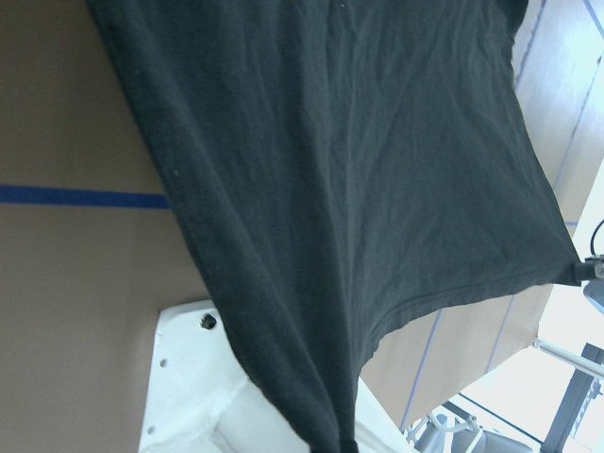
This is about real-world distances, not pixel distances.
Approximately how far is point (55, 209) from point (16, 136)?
46 millimetres

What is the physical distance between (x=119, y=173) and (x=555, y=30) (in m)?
0.716

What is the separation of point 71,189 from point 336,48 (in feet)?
0.698

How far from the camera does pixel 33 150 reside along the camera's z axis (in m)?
0.232

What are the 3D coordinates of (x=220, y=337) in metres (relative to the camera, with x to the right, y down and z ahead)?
(-0.067, 0.088, 0.358)

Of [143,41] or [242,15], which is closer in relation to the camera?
[143,41]

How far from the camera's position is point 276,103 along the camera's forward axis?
0.971 ft

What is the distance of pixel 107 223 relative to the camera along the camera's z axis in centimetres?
27.5

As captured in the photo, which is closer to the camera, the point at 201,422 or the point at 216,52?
the point at 216,52

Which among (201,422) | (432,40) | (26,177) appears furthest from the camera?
(432,40)

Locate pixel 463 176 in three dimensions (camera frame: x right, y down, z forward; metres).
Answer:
(0.183, -0.060, 0.498)

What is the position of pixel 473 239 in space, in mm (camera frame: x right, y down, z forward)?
(193, 11, 495)

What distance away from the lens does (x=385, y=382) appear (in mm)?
662

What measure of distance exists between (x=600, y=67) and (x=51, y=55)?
3.519 ft

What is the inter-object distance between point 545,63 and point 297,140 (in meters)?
0.594

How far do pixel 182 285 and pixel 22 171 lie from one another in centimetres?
13.7

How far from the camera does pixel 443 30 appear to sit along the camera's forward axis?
446mm

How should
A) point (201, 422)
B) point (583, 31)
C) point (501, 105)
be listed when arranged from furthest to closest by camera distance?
point (583, 31)
point (501, 105)
point (201, 422)

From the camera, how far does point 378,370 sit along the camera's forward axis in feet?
2.071

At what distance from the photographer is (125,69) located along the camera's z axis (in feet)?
0.813

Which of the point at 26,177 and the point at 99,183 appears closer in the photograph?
the point at 26,177

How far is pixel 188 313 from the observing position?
0.331 m

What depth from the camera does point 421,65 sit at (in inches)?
17.02
